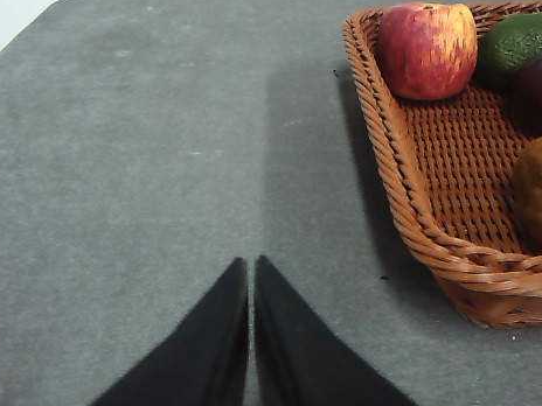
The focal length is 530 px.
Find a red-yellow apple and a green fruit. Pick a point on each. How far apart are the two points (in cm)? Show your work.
Red-yellow apple: at (425, 56), depth ≈ 36.3 cm
Green fruit: at (519, 36), depth ≈ 37.8 cm
Difference in the image plane ≈ 7.3 cm
Depth difference = 37.8 − 36.3 = 1.5 cm
Straight-line distance = √(difference in the image plane² + depth difference²) = √(7.3² + 1.5²) = 7.5 cm
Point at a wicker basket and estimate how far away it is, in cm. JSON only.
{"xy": [446, 153], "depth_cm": 34.2}
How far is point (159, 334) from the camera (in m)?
0.25
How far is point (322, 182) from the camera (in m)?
0.34
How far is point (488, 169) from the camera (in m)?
0.33
